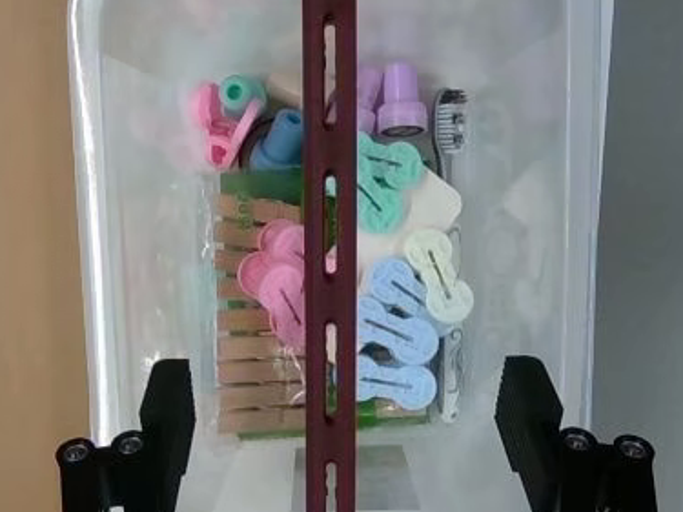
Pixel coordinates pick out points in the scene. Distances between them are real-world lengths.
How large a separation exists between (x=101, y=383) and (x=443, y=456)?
21.3 cm

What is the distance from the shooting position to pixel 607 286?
0.996m

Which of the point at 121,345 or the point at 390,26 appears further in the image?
the point at 390,26

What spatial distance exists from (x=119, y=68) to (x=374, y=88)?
5.93 inches

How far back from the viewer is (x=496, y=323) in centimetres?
42.0

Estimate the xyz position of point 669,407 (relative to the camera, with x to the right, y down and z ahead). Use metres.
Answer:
(0.454, 0.211, 1.004)

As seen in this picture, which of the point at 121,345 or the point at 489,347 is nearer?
the point at 121,345

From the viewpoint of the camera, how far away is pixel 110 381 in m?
0.270

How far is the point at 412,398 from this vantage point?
38.1 centimetres

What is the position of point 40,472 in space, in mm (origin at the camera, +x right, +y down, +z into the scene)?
(-209, 151, 474)

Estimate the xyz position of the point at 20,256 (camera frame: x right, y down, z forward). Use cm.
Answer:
(-21.3, 0.0, 46.2)

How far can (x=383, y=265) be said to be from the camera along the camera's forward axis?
0.386 m

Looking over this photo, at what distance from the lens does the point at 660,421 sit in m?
1.005

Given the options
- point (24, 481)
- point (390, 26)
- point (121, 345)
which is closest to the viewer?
point (121, 345)

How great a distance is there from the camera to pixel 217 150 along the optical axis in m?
0.398

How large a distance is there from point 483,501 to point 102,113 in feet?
0.849

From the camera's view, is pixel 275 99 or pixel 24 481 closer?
pixel 275 99

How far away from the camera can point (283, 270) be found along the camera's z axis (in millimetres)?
359

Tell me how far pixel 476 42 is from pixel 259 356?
0.205 metres

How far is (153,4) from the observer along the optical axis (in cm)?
30.6

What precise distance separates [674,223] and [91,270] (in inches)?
35.51

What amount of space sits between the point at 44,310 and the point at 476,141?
297 millimetres

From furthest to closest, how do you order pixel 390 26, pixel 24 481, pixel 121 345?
pixel 24 481 → pixel 390 26 → pixel 121 345
